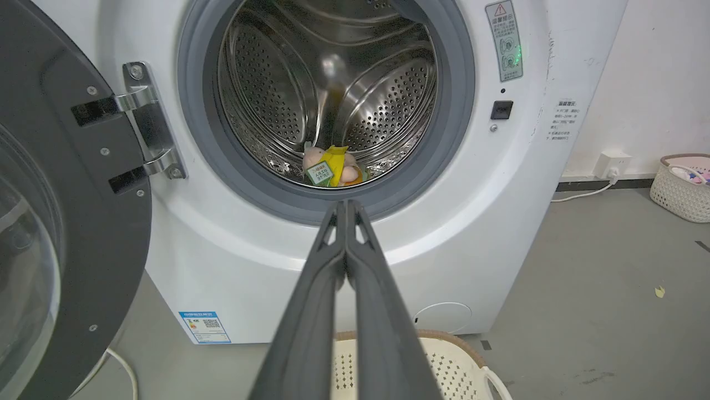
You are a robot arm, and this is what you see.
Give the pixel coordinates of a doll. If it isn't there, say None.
(328, 166)

